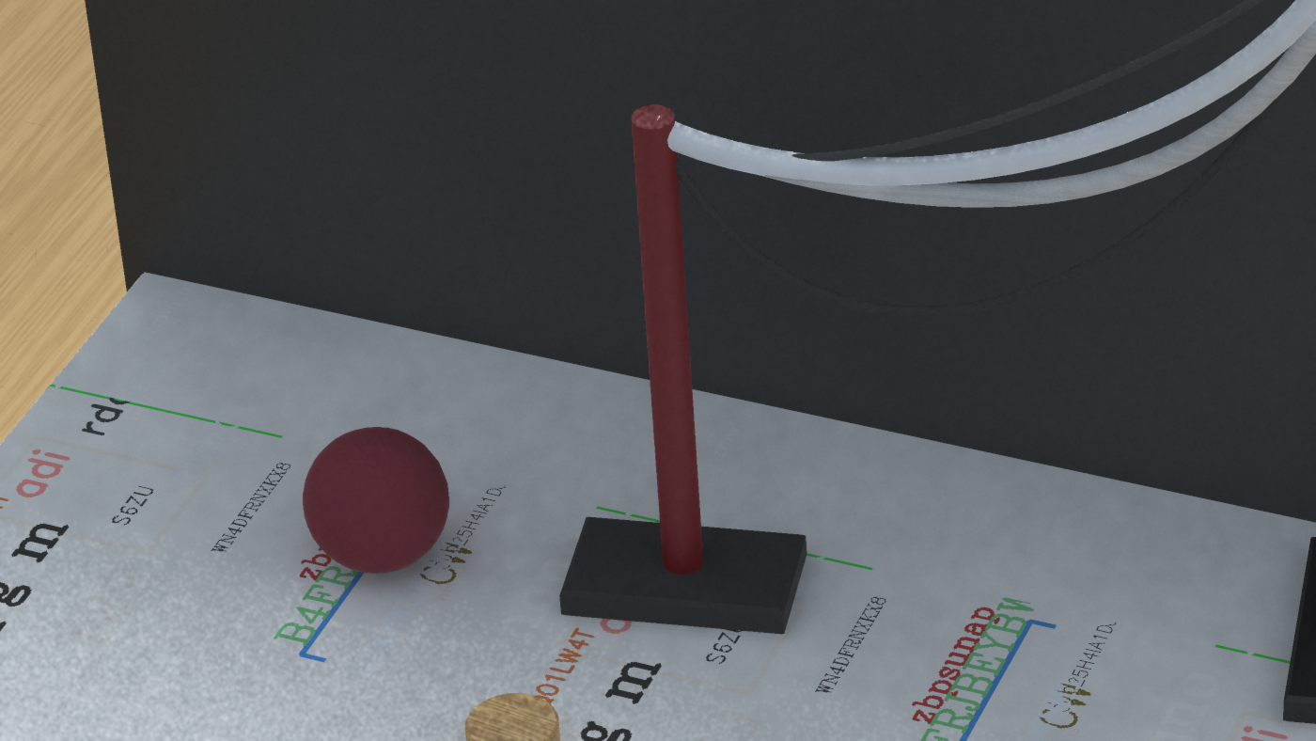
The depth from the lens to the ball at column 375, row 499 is 2.36 meters.
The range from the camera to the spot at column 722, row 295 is 2.46 meters.
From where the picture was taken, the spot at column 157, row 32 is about 2.51 meters away.
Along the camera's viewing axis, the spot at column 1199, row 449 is 2.40 meters out.
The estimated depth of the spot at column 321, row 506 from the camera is 2.37 meters.
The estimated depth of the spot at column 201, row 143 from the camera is 2.54 meters.
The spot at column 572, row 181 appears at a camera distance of 2.46 meters.
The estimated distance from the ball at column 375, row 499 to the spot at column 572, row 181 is 0.20 meters.
